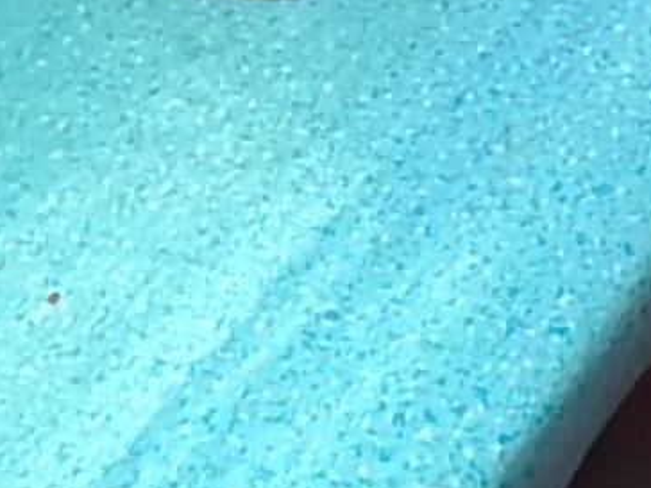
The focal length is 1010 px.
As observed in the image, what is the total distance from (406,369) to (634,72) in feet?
0.331

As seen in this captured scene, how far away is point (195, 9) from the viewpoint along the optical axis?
0.272 m

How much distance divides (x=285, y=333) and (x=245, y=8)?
9.5 centimetres

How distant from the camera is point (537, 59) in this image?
0.851ft

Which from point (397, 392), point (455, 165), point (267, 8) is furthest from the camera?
point (267, 8)

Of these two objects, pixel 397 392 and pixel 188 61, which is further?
pixel 188 61

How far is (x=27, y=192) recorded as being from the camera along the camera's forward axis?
246 mm

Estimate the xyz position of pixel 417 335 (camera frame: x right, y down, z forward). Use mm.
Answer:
(21, 20, 225)

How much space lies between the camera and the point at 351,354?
8.80 inches

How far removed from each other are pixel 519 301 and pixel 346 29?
0.089 meters

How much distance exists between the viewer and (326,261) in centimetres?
23.4

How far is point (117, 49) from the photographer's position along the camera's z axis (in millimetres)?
265

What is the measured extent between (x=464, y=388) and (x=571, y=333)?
0.028 metres

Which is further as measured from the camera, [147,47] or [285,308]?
[147,47]

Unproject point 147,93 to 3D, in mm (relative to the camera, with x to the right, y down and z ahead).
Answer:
(-45, -38, 258)

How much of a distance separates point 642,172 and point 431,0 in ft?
0.242

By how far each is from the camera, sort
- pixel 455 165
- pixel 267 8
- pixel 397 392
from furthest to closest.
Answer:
pixel 267 8 → pixel 455 165 → pixel 397 392

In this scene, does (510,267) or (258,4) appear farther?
(258,4)

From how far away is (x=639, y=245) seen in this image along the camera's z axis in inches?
9.21

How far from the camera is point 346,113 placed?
0.254 metres

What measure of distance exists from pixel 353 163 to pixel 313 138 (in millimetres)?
12

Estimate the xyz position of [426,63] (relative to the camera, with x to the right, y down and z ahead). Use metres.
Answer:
(0.026, -0.047, 0.260)

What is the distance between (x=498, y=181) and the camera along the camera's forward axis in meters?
0.242
